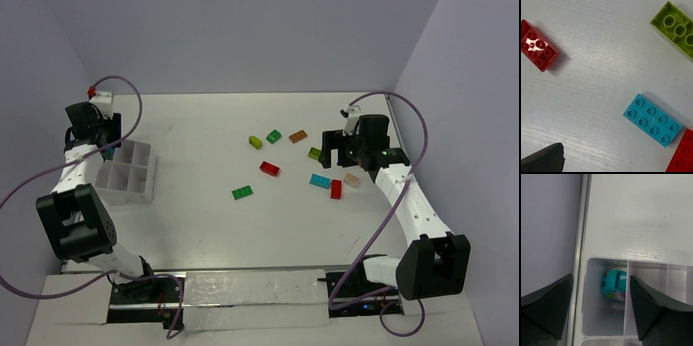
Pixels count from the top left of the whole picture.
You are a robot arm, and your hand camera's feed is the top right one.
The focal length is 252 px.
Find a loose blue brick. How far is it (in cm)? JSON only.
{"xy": [653, 120], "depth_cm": 28.6}
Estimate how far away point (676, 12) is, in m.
0.279
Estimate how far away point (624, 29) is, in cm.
30.5
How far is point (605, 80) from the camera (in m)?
0.313
